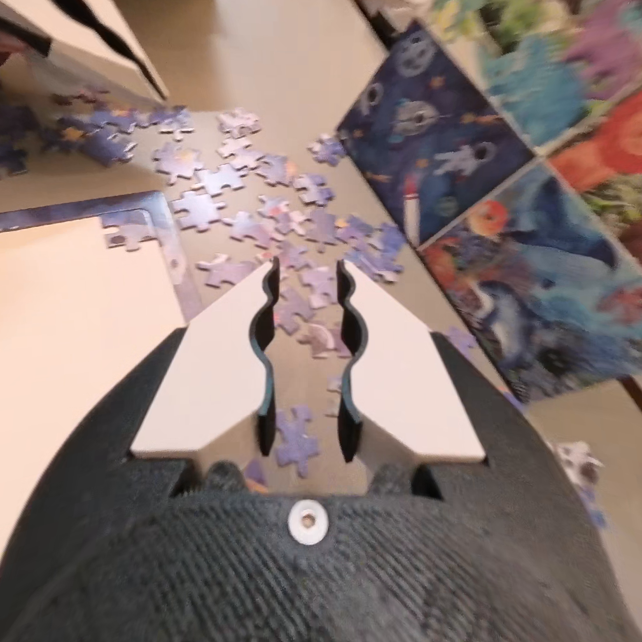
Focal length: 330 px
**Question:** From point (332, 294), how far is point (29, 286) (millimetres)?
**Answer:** 199 mm.

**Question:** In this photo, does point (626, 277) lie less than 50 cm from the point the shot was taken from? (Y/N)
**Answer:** Y.

